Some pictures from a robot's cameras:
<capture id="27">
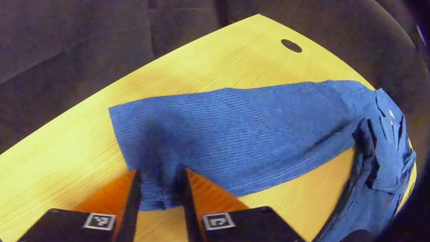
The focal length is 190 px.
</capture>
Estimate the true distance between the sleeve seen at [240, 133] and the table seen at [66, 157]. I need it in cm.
Around 18.3 cm, point to point.

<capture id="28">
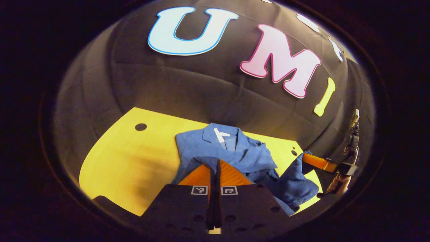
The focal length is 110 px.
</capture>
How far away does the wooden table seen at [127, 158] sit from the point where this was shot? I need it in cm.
Roughly 25.2 cm from the viewpoint.

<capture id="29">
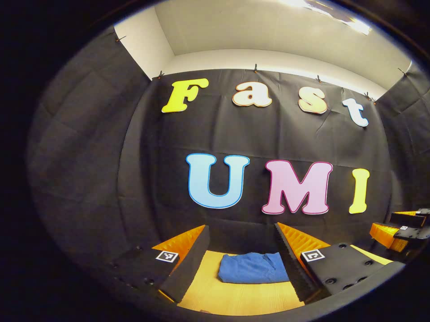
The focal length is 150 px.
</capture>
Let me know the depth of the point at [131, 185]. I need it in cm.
Roughly 75.3 cm from the viewpoint.

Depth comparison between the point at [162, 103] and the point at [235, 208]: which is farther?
It's the point at [162, 103].

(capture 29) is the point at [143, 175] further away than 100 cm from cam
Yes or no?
No

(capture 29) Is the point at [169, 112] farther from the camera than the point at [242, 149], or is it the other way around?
Looks like the point at [169, 112].

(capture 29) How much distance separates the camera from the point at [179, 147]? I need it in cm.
Looks like 76.3 cm.

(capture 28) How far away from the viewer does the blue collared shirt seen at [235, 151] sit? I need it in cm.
About 41.3 cm.

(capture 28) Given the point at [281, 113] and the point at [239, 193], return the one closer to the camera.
The point at [239, 193], by the look of it.

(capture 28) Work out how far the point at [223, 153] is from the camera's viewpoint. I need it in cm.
Approximately 38.4 cm.

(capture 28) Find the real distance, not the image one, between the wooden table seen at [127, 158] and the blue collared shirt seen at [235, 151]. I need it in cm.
It's about 40.5 cm.

